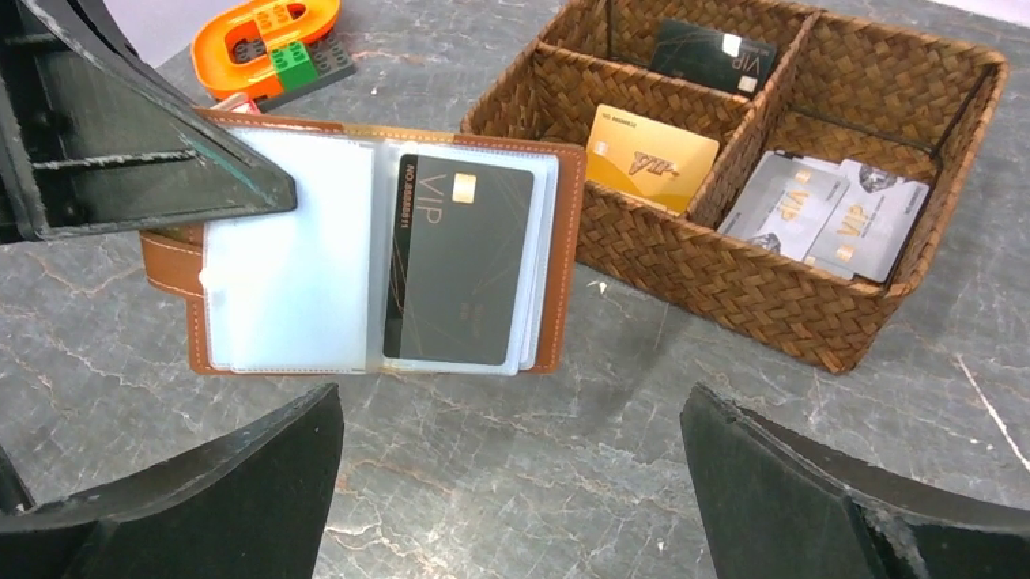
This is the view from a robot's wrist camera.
Question: If you cut the photo in half but wanted to keep the part of the card holder at column 286, row 291, which half would you keep, left or right?
Answer: Left

Question: Tap the thin card at column 463, row 200 on its side nearest the small green block at column 294, row 67. Does it scoot left or right as the camera sees it?
Answer: Right

Question: Would a left-to-right scan of this photo reach the small green block at column 294, row 67 before the thin card at column 463, row 200?
Answer: Yes

